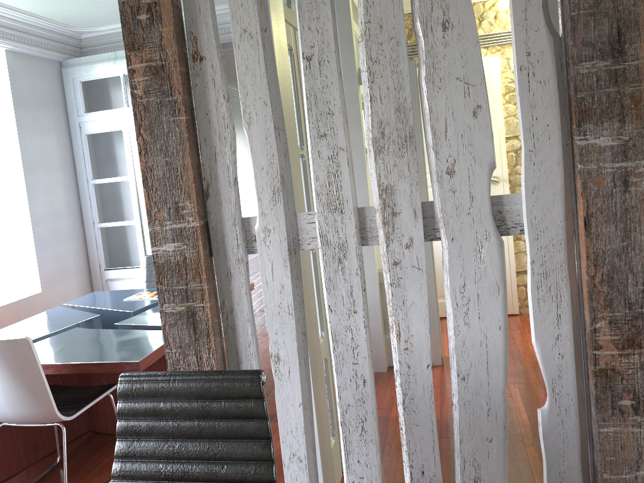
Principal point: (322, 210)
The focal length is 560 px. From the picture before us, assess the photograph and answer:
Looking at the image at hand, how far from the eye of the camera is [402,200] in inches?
64.3

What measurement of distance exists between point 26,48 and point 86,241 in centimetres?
186

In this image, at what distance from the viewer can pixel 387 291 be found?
1.69m

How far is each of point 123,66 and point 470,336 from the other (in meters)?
4.59

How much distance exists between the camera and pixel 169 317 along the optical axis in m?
1.79

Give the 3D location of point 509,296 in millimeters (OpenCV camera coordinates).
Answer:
(1676, 772, 4990)

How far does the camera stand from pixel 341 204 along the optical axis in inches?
66.0

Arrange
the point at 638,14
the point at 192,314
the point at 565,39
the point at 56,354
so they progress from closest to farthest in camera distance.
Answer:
1. the point at 638,14
2. the point at 565,39
3. the point at 192,314
4. the point at 56,354

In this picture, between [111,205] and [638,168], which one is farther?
[111,205]

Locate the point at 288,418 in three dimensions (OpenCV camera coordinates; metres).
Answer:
(-0.11, 0.67, 1.79)

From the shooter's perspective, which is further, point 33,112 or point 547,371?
point 33,112

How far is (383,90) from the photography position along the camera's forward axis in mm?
1612

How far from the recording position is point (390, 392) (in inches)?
144

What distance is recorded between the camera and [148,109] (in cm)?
173

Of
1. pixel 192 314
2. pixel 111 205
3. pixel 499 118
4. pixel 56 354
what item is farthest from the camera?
pixel 111 205

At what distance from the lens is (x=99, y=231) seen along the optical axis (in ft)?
18.0

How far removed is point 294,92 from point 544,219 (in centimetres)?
135

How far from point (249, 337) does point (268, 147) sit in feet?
2.00

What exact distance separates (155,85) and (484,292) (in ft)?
3.83

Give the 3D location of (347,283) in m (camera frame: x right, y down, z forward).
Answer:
(0.08, 0.22, 1.70)

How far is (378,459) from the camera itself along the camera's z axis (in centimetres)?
174

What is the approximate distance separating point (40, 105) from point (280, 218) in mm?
4255

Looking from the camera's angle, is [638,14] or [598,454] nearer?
[638,14]
